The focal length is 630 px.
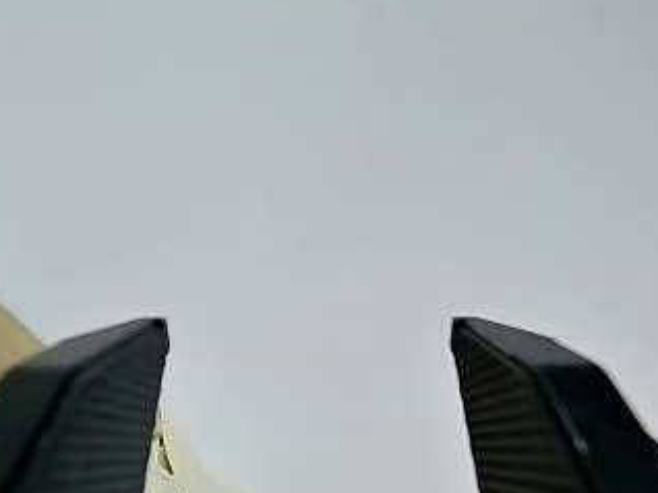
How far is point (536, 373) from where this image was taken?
73 mm

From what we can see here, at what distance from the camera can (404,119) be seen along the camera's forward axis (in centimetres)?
65.7

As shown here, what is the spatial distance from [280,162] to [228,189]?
0.06 metres

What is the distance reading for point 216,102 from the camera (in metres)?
0.61

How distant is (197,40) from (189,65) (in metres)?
0.02

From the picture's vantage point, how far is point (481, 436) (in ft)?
0.29

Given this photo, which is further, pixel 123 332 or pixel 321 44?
pixel 321 44

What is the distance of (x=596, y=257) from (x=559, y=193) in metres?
0.08

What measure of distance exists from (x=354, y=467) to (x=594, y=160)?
412mm

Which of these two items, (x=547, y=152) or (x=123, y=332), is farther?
(x=547, y=152)

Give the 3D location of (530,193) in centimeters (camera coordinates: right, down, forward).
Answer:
(20.9, -5.4, 69.9)

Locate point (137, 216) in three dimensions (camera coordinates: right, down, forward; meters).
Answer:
(-0.186, -0.030, 0.597)

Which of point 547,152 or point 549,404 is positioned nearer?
point 549,404

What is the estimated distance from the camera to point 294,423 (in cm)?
64.3

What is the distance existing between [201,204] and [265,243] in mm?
75

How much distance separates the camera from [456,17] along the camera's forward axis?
2.163ft

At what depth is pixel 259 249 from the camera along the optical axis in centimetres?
62.8

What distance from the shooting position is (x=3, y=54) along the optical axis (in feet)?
1.83

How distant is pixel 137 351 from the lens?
8.3 cm

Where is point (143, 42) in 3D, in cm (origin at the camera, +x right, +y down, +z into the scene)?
(-17.4, -19.2, 58.6)

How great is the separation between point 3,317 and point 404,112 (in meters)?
0.44
